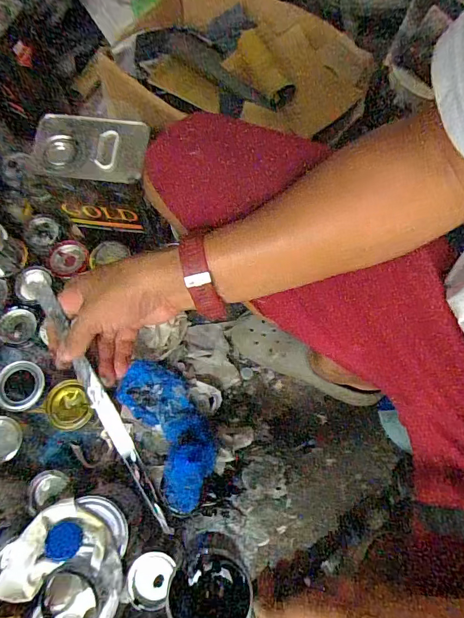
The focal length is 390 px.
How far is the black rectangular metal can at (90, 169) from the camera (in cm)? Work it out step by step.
Edges: (40, 119), (169, 240)
Physical size ~ 29.2 cm
Size in the image = sqrt((169 - 40)**2 + (240 - 119)**2) = 177 px
Depth = focal length * physical size / size in the image = 390 * 29.2 / 177 = 64.3 cm
